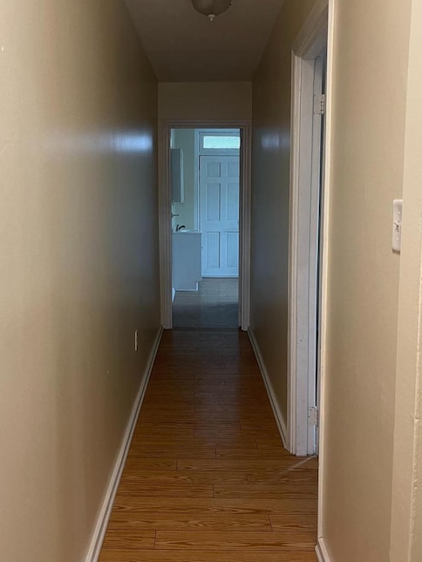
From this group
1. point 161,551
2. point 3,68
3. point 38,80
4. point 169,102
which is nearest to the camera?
point 3,68

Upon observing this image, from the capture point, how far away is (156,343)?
4.55m

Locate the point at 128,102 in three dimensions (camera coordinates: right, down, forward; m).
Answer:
(-0.46, -0.99, 2.90)

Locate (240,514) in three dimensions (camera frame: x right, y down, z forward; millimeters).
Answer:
(122, 987, 2276)

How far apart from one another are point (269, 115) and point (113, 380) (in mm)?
2075

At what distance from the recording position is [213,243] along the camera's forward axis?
26.2 ft

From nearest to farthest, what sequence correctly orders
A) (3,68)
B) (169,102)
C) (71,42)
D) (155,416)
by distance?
(3,68) < (71,42) < (155,416) < (169,102)

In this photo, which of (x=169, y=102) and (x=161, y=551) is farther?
(x=169, y=102)

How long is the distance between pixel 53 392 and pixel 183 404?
2.06 meters

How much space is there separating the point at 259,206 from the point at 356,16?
2778mm

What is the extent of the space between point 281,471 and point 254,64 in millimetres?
2987

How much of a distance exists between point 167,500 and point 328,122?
172 cm

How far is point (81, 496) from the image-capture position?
5.83 ft

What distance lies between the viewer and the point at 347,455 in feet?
5.43

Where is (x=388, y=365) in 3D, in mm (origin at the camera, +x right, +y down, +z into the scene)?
(419, 199, 1274)

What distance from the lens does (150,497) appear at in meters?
2.38

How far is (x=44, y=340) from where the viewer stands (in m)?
1.33

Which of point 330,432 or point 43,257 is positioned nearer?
point 43,257

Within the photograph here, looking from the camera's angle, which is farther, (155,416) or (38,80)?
(155,416)

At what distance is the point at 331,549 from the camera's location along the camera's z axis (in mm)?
1883

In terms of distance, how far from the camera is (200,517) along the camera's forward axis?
88.7 inches

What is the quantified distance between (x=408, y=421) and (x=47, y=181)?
102 centimetres

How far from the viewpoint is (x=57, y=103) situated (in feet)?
4.73
